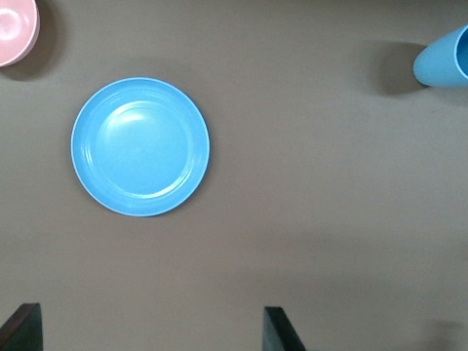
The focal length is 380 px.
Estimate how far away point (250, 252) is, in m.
0.580
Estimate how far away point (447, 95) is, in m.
0.552
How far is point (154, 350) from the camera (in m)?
0.598
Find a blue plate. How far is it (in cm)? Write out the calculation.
Position in the image: (140, 136)
Opposite edges: (71, 147), (209, 147)
Size in pixels = 209 - 71 = 138 px
Actual size ≈ 19.9 cm
Distance = focal length · actual size / size in pixels = 380 · 19.9 / 138 = 54.8 cm
